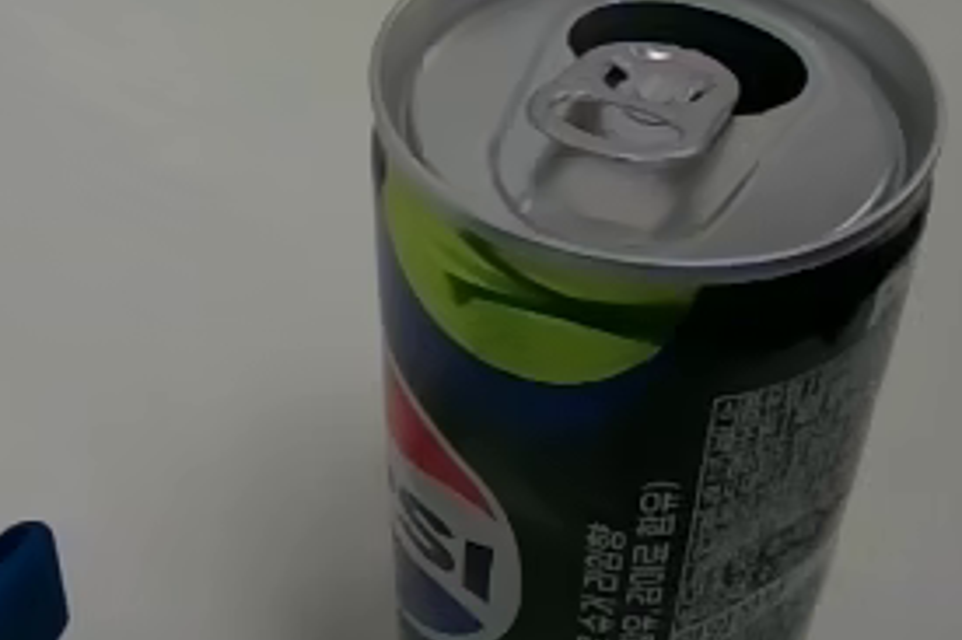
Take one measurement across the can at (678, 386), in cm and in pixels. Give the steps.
Physical span ~ 4.8 cm
Edge pixels: (388, 399), (881, 378)
Apparent span = sqrt((881 - 388)**2 + (399 - 378)**2) = 493 px
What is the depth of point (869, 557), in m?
0.206
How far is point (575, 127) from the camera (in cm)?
12.4
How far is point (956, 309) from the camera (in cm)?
24.9
